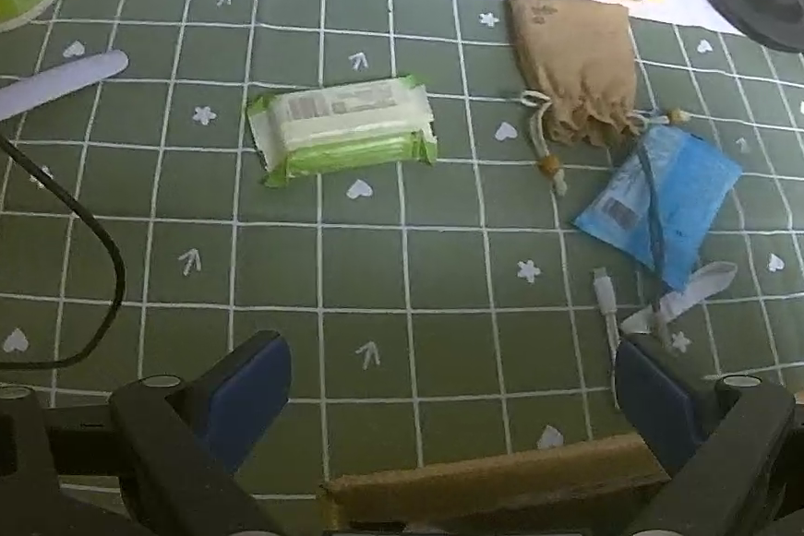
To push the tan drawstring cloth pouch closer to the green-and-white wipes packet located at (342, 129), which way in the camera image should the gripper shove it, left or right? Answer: left
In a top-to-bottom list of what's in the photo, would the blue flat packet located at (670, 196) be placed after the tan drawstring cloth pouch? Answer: yes
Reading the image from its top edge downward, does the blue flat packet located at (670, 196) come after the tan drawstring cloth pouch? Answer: yes
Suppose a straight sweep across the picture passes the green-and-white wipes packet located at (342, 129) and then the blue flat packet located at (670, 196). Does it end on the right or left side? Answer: right
